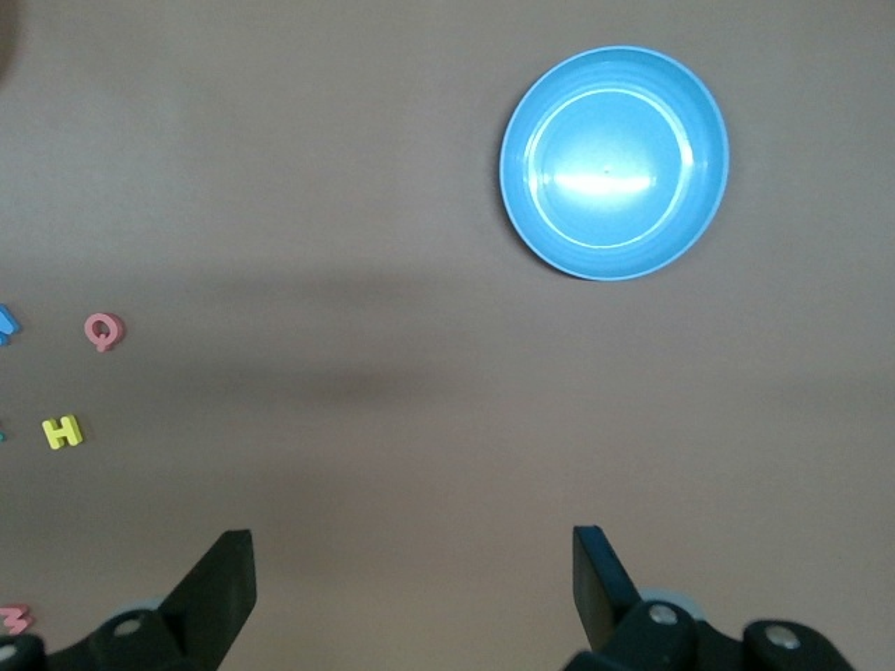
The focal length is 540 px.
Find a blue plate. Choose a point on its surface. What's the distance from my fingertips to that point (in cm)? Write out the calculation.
Where the fingertips would meet: pixel (414, 534), depth ≈ 16.4 cm
Blue plate: pixel (617, 153), depth ≈ 48.4 cm
Ahead = object depth - fingertip depth = 48.4 - 16.4 = 32.0 cm
Right of the fingertips ≈ 16.1 cm
Down from the fingertips ≈ -22.6 cm
Straight-line distance = √(ahead² + right² + down²) = √(32.0² + 16.1² + (-22.6)²) = 42.4 cm
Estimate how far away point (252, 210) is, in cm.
50.9
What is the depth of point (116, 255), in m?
0.521
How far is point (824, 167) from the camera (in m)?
0.484
